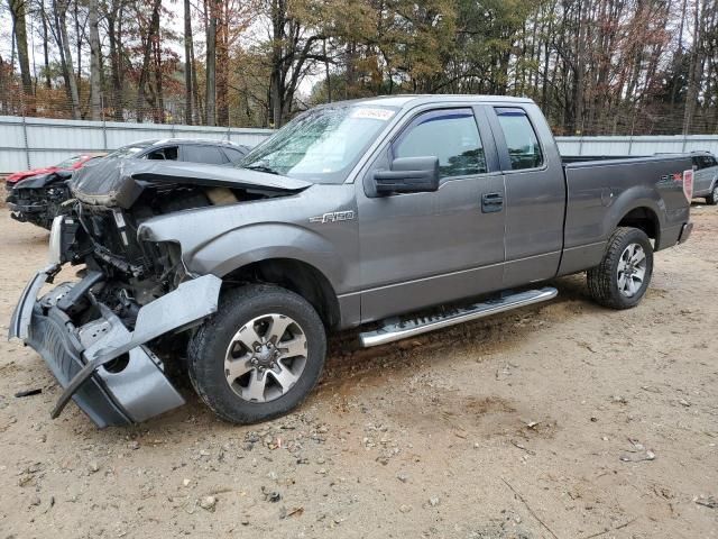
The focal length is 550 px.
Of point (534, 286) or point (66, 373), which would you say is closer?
point (66, 373)

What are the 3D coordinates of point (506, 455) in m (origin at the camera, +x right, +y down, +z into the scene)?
(0.79, 1.00, 2.94)

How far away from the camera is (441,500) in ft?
8.45

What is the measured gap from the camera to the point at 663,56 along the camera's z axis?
109ft

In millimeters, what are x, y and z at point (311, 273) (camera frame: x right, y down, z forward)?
(-299, 25, 3432)

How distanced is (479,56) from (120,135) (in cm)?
2069

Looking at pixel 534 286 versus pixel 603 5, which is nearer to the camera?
pixel 534 286

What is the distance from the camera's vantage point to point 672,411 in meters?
3.42

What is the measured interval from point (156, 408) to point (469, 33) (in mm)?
31725

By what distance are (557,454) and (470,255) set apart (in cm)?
151

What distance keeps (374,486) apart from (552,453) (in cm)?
101

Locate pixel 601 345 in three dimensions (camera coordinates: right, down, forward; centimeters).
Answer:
(199, 62, 448)

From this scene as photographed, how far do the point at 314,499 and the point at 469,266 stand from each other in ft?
6.71

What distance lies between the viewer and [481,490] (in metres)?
2.65

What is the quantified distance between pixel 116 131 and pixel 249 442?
1749 cm

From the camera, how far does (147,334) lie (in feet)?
9.14

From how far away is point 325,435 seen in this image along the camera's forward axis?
10.3 feet

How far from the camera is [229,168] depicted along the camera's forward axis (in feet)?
11.2

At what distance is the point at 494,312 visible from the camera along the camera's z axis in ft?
13.7

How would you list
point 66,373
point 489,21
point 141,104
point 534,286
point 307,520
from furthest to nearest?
point 489,21, point 141,104, point 534,286, point 66,373, point 307,520

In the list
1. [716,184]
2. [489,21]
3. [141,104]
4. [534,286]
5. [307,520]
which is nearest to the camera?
[307,520]

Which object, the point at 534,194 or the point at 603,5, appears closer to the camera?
the point at 534,194

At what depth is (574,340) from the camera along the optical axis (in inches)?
180
